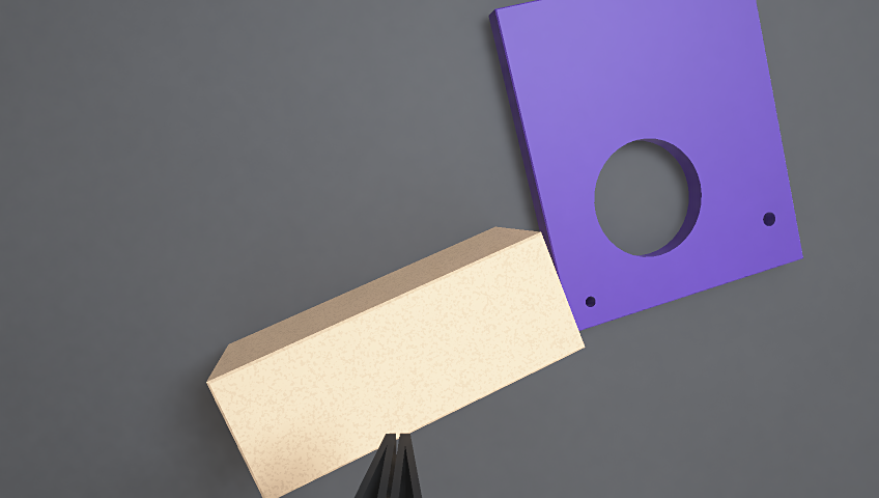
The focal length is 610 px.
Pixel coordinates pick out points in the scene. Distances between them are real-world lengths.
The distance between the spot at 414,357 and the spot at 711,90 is 164 mm.
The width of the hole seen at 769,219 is 6 mm.
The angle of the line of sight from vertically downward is 13 deg.
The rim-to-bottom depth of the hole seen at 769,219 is 6 mm.
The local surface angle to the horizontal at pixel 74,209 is 0 deg.
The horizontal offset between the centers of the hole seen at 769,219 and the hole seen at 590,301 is 86 mm.
